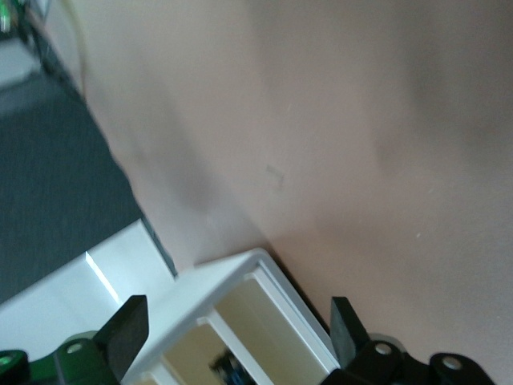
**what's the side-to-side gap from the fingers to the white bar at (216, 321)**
3.2 cm to the left

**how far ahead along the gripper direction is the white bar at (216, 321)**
13.7 cm

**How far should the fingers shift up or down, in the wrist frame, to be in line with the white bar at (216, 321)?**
7.5 cm down

